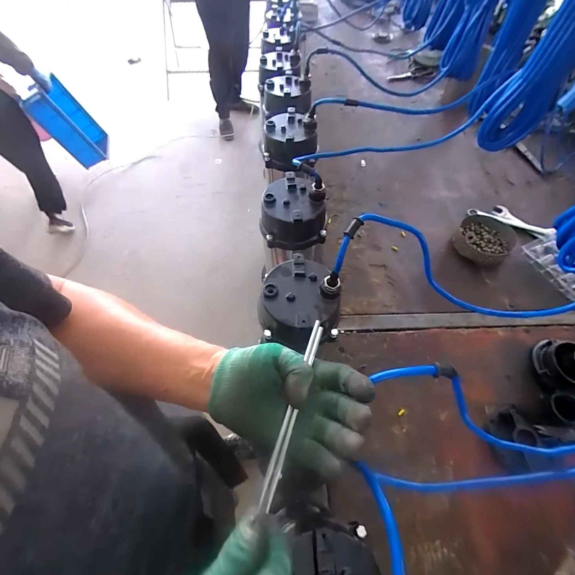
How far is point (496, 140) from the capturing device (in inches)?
21.21

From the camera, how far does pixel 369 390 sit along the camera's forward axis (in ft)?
0.874

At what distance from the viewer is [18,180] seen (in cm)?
173.9

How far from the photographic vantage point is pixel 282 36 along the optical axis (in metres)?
0.821

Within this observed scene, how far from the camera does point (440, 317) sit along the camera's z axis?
682mm

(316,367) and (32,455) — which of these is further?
(316,367)

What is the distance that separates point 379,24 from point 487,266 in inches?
47.29

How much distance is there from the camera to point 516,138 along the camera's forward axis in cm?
53.3

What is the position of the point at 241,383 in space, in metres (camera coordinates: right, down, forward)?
(-0.044, 0.092, 0.299)

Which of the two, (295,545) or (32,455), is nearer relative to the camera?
(32,455)

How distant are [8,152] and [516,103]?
219.1 centimetres

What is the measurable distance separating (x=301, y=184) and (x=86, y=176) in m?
2.009

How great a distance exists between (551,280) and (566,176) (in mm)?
401

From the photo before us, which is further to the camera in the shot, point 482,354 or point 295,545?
point 482,354

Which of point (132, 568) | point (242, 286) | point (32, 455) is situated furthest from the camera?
point (242, 286)

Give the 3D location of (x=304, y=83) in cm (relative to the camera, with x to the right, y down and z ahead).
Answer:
(3.9, -45.9, 70.4)

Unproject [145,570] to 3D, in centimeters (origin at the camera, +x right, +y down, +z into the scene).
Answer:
(-10.8, 21.5, 23.7)

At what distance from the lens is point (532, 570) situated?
471mm

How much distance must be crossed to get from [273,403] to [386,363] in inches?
15.89

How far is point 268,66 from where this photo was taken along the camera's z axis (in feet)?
2.540

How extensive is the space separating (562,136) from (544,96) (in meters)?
0.651

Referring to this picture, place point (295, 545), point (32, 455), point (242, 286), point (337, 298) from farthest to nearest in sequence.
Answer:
point (242, 286), point (337, 298), point (295, 545), point (32, 455)

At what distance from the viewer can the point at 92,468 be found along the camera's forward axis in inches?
7.78
